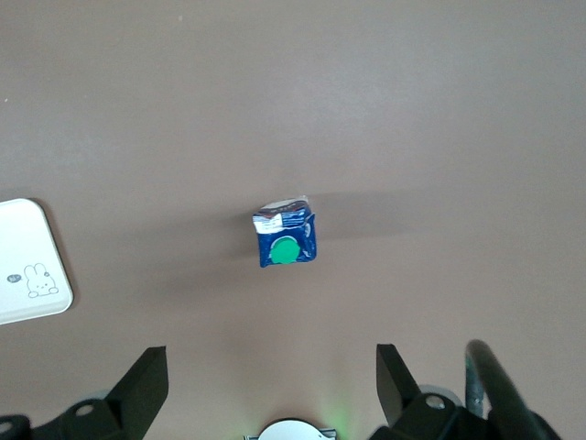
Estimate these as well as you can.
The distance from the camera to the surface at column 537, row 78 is 56 centimeters.
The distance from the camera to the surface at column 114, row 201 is 62 centimeters.
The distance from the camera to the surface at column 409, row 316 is 65 centimeters.
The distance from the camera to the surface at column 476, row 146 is 58 centimeters.
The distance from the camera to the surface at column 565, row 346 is 66 centimeters.
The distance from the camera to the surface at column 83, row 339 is 68 centimeters.
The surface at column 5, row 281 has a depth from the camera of 65 centimeters.
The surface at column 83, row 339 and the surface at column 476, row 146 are 80 centimeters apart.
